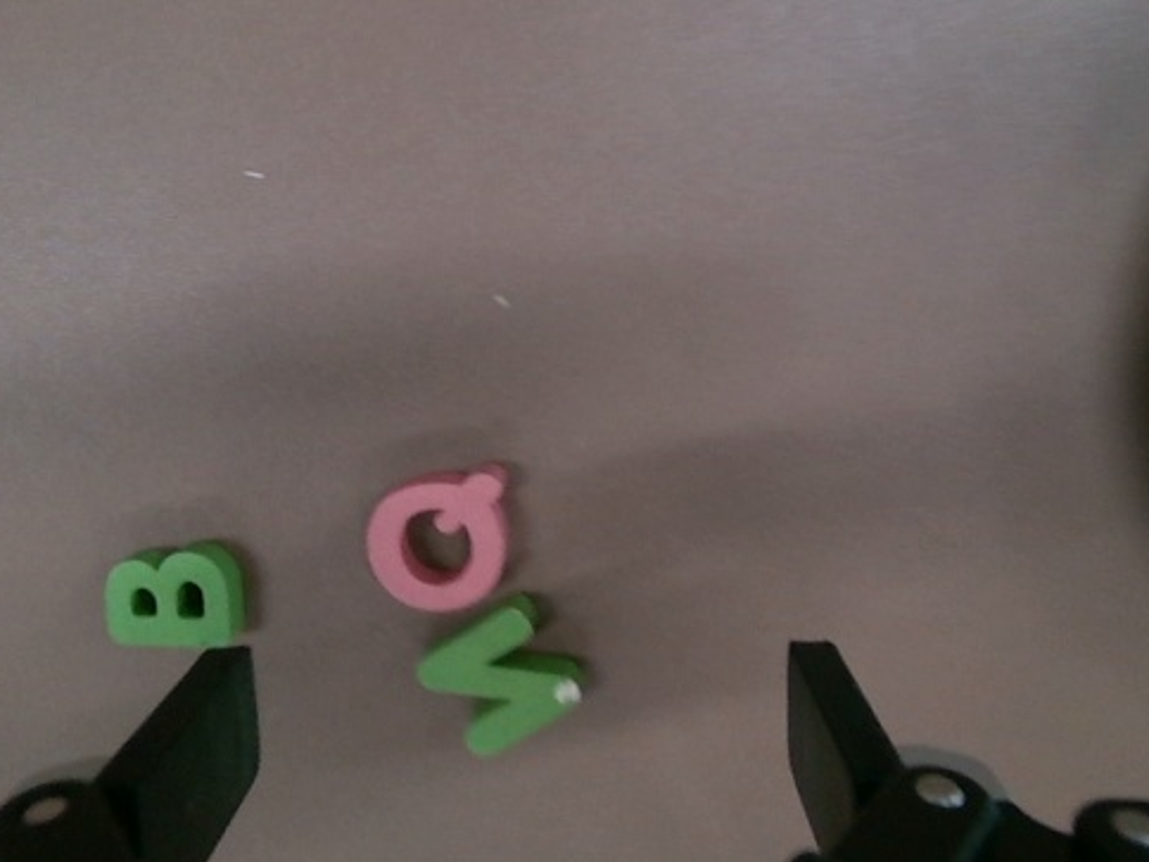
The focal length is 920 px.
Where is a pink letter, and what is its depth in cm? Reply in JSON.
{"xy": [464, 499], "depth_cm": 21.4}
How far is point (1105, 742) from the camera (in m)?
0.221
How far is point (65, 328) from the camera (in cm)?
22.0
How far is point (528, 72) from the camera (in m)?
0.205
